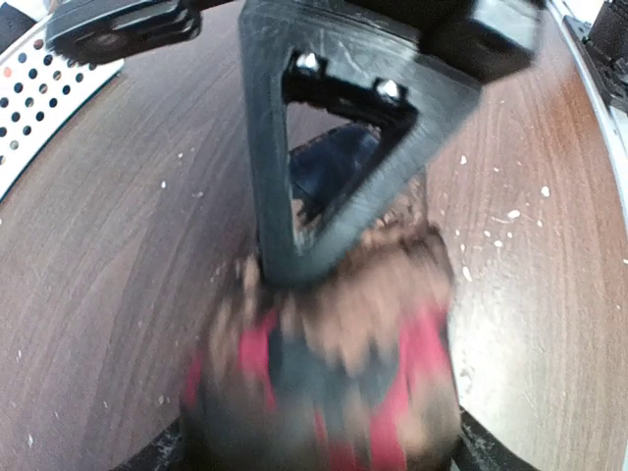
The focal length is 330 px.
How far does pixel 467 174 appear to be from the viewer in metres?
0.165

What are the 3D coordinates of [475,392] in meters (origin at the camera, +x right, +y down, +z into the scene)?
(0.062, 0.060, 0.116)

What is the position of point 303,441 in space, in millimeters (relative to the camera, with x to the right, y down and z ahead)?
(-4, 42, 62)

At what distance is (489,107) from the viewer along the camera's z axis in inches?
7.52

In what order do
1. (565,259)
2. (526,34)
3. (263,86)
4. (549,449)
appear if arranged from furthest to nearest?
(565,259), (549,449), (263,86), (526,34)

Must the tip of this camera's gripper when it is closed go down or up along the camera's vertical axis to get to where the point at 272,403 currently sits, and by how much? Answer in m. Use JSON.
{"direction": "up", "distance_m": 0.018}

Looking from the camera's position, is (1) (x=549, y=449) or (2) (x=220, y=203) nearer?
(1) (x=549, y=449)

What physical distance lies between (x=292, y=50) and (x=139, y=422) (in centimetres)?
14.7

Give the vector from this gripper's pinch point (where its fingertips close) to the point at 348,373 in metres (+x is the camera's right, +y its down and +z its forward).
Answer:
(0.005, -0.025, -0.024)

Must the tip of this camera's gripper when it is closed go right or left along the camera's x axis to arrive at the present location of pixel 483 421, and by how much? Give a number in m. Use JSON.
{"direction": "right", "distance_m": 0.064}

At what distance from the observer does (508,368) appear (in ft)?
0.391

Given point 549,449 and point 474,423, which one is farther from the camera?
point 549,449

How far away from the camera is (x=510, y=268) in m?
0.140

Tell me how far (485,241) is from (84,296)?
0.664 feet

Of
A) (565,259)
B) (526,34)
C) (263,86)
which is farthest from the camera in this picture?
(565,259)

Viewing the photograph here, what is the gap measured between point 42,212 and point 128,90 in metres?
0.118

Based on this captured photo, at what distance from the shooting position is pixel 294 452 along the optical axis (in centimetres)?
6.1

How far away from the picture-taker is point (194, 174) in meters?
0.170

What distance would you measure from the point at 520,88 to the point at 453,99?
0.195m

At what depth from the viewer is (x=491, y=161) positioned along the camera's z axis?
0.555ft

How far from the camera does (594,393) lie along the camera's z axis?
0.109 metres

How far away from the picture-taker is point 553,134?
0.593 ft

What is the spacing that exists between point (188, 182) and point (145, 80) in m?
0.131

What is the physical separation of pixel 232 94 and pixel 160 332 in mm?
156

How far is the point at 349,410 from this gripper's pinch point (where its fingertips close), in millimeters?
34

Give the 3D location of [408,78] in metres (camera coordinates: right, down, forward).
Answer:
(0.021, -0.041, 0.072)
